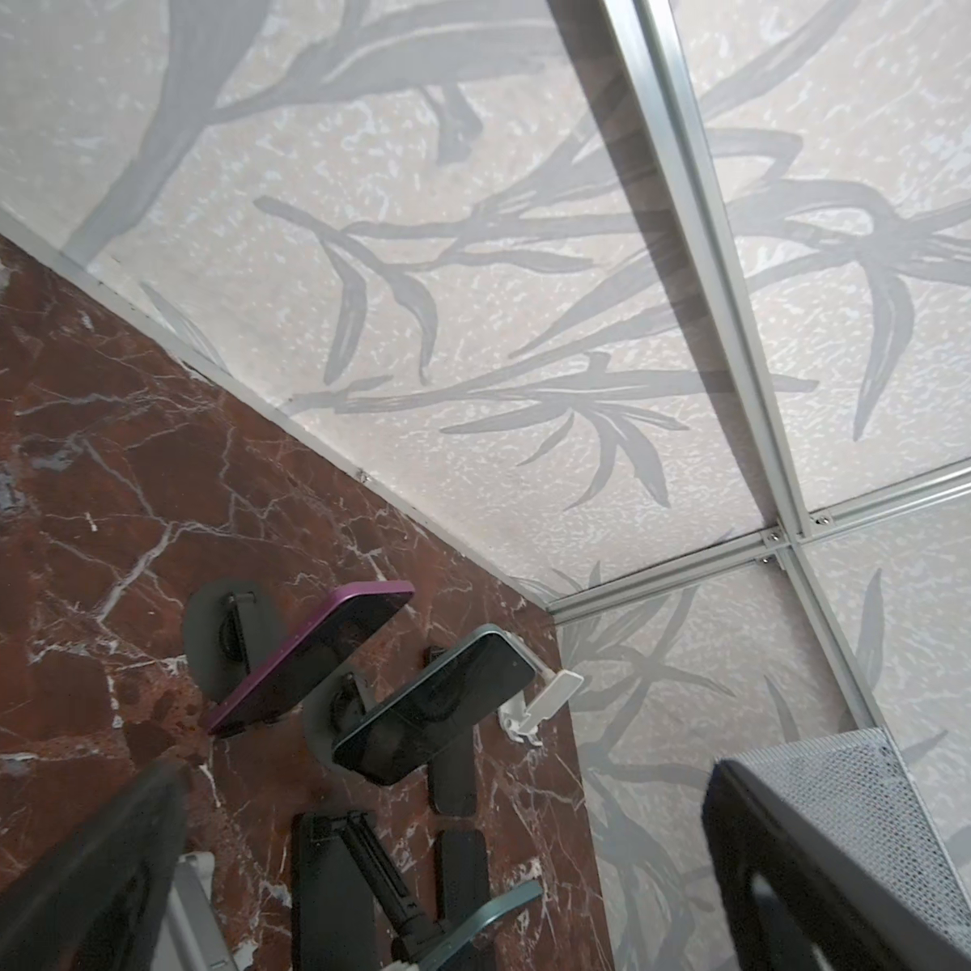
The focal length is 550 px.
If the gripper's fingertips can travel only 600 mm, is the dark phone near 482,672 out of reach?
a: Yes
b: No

b

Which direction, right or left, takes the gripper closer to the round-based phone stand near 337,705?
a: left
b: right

a

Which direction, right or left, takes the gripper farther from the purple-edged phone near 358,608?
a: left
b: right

b

